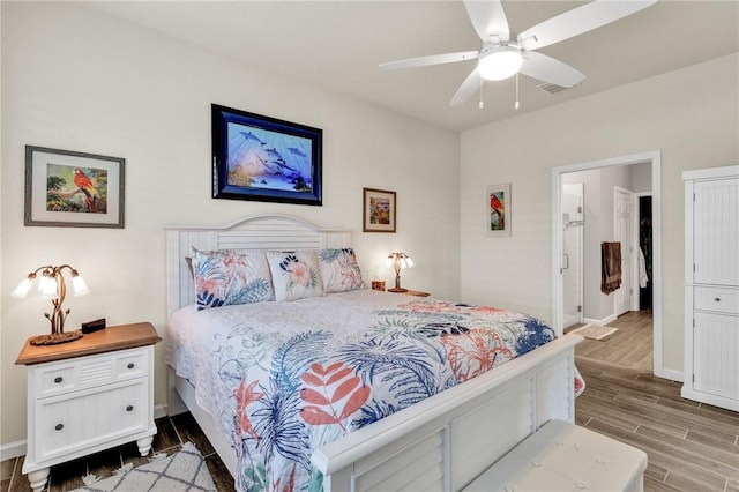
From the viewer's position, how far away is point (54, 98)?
2279 millimetres

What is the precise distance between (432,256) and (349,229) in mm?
1438

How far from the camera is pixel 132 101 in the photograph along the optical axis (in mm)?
2553

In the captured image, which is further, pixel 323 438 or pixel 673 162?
pixel 673 162

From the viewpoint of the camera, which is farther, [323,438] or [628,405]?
[628,405]

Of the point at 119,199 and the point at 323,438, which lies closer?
the point at 323,438

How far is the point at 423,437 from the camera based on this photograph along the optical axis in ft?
4.11

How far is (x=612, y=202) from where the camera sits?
225 inches

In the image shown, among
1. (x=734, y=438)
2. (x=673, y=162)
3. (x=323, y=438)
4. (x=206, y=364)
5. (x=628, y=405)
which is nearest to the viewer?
(x=323, y=438)

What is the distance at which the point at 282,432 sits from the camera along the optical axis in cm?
123

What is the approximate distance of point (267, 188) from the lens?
3225 millimetres

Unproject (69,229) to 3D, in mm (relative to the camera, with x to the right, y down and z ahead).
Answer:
(-1957, -109, 2314)

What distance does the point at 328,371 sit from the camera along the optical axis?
1.29 m

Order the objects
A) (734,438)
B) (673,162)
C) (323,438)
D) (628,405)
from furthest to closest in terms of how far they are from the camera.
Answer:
(673,162) → (628,405) → (734,438) → (323,438)

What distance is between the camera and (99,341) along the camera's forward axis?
6.67 ft

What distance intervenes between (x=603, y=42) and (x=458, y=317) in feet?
8.27

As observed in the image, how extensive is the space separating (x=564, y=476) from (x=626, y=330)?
4.63 meters

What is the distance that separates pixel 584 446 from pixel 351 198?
2965 millimetres

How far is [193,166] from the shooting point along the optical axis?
2.84 metres

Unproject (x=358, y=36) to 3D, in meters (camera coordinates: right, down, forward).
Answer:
(-0.08, -1.60, 2.71)

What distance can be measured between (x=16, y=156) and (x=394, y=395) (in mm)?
2633

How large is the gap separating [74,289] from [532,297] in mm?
4451

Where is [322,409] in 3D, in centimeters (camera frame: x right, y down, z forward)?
(-15, 54, 116)
